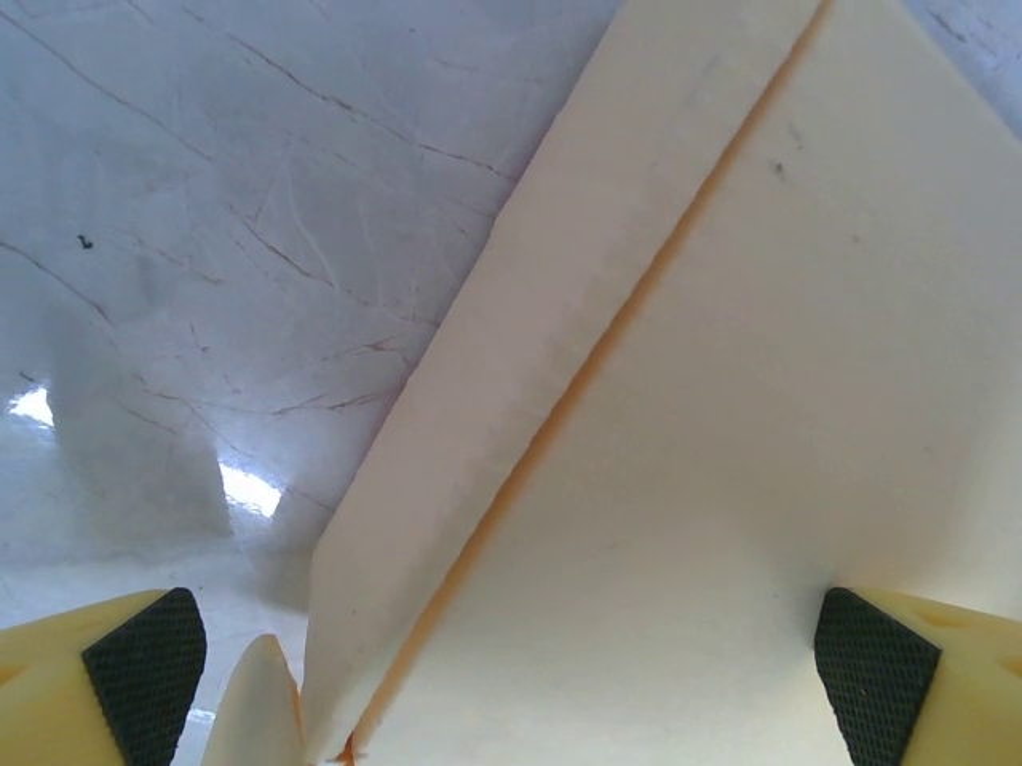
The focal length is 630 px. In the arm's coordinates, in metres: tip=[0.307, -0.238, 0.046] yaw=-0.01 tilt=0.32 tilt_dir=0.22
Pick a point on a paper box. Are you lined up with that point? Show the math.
Paper box: at (768, 399)
Going straight down, the gripper lands at: (507, 622)
Gap right in the image: about 0.033 m
Gap up in the image: about 0.035 m
Image right, in the arm's axes = (cos(yaw), sin(yaw)) = (cos(-0.01), sin(-0.01)) = (1.000, -0.010)
Image up, in the arm's axes = (-sin(yaw), cos(yaw)) = (0.010, 1.000)
Move = gap right * image right + gap up * image up = 0.033 * (1.000, -0.010) + 0.035 * (0.010, 1.000) = (0.033, 0.035) m
New position = tip + move = (0.307, -0.238) + (0.033, 0.035) = (0.340, -0.203) m
Distance to move = sqrt(0.033^2 + 0.035^2) = 0.048 m
Lined up (within 0.02 m)? 0.048 >= 0.02, so no
